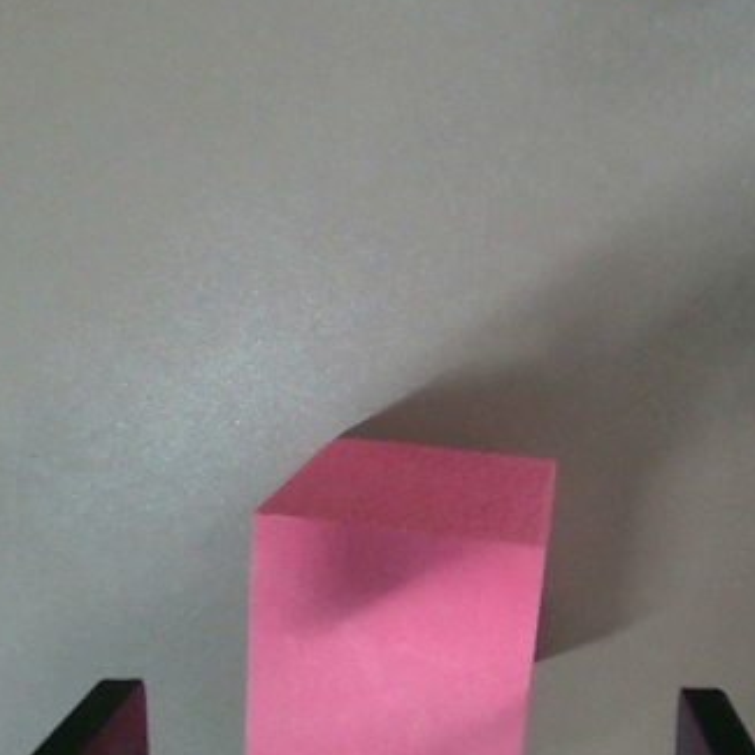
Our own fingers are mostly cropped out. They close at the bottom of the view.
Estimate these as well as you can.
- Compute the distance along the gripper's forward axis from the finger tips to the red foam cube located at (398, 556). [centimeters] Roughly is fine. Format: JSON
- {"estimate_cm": 2}
